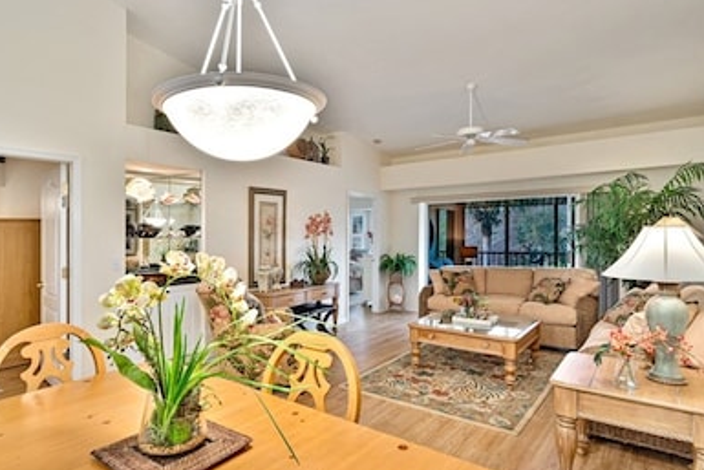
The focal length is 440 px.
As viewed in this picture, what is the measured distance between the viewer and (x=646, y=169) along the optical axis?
233 inches

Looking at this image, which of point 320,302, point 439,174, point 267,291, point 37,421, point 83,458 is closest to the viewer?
point 83,458

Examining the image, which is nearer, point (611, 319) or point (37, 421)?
point (37, 421)

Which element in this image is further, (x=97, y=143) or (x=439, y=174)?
(x=439, y=174)

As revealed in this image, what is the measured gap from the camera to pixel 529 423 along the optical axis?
10.5ft

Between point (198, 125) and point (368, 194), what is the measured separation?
587cm

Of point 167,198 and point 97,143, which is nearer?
point 97,143

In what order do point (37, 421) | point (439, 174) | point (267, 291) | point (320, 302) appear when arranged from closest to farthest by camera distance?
1. point (37, 421)
2. point (267, 291)
3. point (320, 302)
4. point (439, 174)

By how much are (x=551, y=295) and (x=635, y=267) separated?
11.6ft

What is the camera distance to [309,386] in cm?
162

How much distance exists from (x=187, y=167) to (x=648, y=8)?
4.28 metres

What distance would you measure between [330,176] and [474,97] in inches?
86.3

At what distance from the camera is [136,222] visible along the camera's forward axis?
14.4 feet

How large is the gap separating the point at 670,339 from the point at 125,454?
2.46 meters

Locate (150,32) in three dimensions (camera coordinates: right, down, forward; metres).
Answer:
(-2.01, -2.01, 4.24)

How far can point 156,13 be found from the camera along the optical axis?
392cm

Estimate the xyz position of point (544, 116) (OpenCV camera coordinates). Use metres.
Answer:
(2.44, -1.53, 6.02)

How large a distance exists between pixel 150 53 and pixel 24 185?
209 centimetres

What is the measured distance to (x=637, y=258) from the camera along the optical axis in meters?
2.37

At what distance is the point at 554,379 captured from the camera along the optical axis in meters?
2.30

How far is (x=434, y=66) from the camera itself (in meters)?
4.81

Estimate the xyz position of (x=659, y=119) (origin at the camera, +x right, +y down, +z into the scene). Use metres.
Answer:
(3.84, -1.45, 6.03)

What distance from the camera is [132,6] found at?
3.79m
